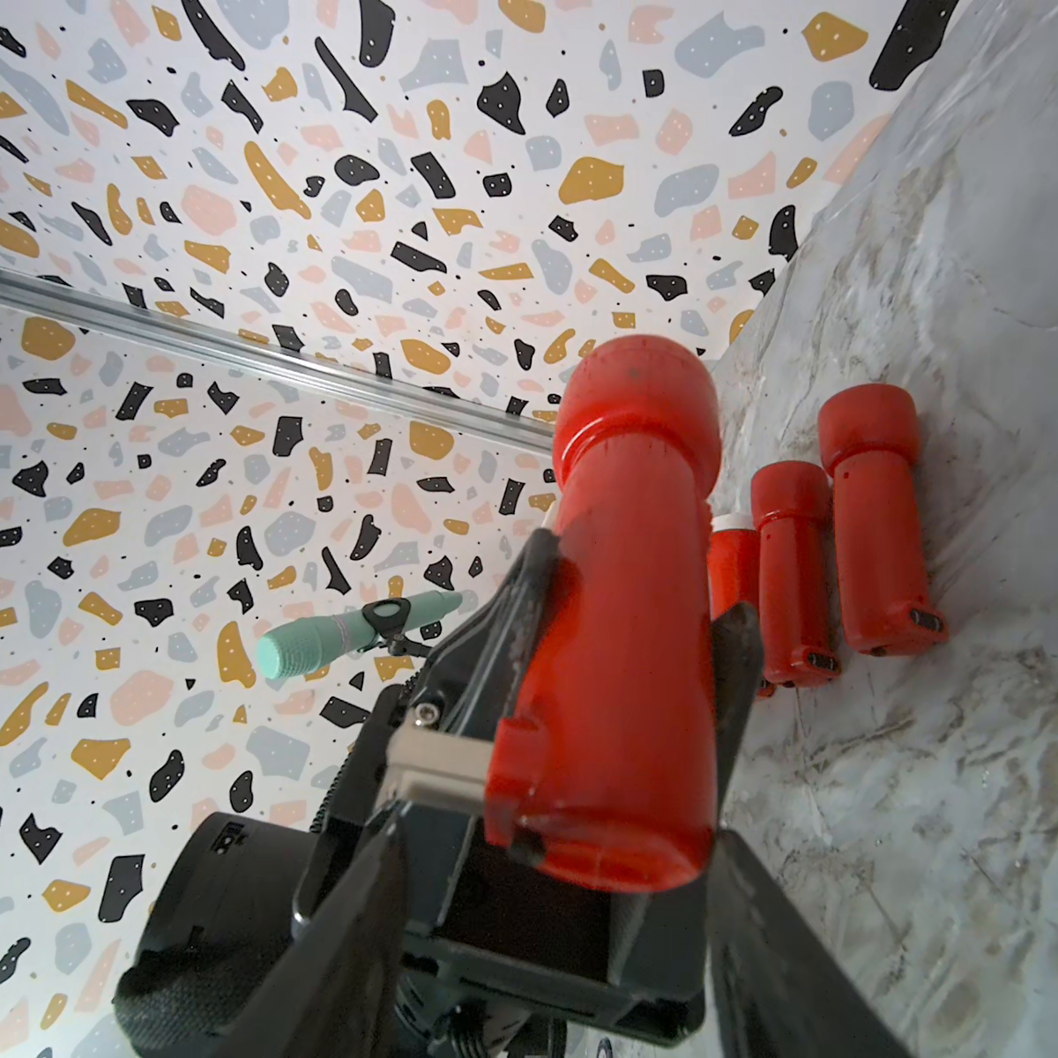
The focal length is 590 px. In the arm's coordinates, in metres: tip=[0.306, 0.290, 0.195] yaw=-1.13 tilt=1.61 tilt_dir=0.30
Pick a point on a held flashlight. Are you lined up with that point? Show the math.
Held flashlight: at (622, 623)
Spot straight below the gripper: (558, 863)
Error right in the picture ~ 0.033 m
Error up in the picture ~ 0.018 m
Picture right, in the arm's axes = (cos(yaw), sin(yaw)) = (cos(-1.13), sin(-1.13)) = (0.427, -0.904)
Picture up, in the arm's axes = (-sin(yaw), cos(yaw)) = (0.904, 0.427)
Move = error right * picture right + error up * picture up = 0.033 * (0.427, -0.904) + 0.018 * (0.904, 0.427) = (0.030, -0.022) m
Target = tip + move = (0.306, 0.290) + (0.030, -0.022) = (0.336, 0.268) m
Distance to move = sqrt(0.030**2 + (-0.022)**2) = 0.037 m
Lined up (within 0.02 m)? 0.037 >= 0.02, so no
